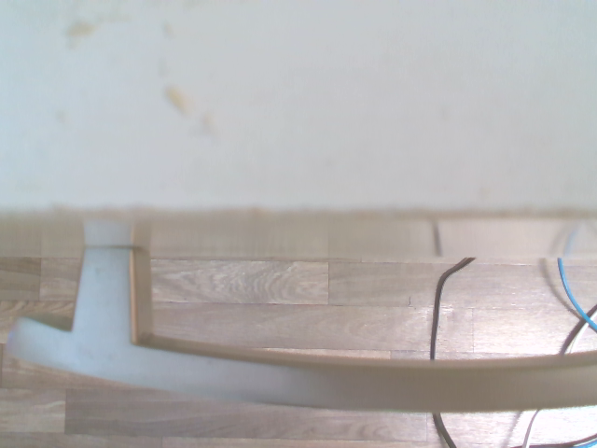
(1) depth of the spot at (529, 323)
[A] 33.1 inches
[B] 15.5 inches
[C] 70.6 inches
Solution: [A] 33.1 inches
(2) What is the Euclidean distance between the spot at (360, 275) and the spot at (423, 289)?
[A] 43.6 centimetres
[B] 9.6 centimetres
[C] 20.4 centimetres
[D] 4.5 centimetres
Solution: [B] 9.6 centimetres
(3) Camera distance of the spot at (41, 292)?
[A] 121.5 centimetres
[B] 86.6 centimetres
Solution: [B] 86.6 centimetres
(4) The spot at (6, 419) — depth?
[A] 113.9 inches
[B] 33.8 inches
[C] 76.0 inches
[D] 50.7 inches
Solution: [B] 33.8 inches
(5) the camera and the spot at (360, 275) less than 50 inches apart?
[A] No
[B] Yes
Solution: [B] Yes
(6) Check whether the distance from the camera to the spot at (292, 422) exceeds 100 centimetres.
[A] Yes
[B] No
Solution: [B] No
